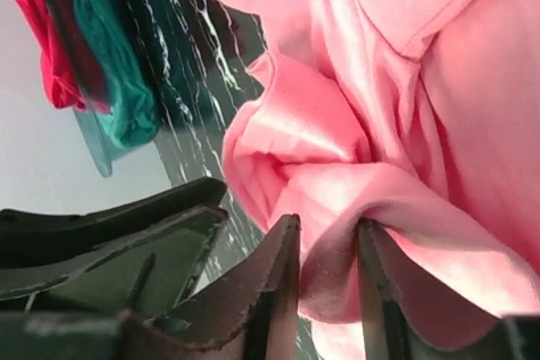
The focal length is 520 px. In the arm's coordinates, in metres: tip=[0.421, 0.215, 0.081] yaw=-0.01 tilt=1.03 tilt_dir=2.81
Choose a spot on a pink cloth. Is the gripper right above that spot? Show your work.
Pink cloth: pixel (326, 250)
Going straight down, the gripper lands at: (404, 196)
Error right in the picture ≈ 0.004 m
Error up in the picture ≈ -0.004 m
Picture right, in the arm's axes = (cos(yaw), sin(yaw)) = (cos(-0.01), sin(-0.01)) = (1.000, -0.010)
Picture up, in the arm's axes = (-sin(yaw), cos(yaw)) = (0.010, 1.000)
Move = error right * picture right + error up * picture up = 0.004 * (1.000, -0.010) + (-0.004) * (0.010, 1.000) = (0.004, -0.004) m
Target = tip + move = (0.421, 0.215) + (0.004, -0.004) = (0.425, 0.211) m
Length of the move = sqrt(0.004^2 + (-0.004)^2) = 0.006 m
Lined up (within 0.02 m)? 0.006 < 0.02, so yes
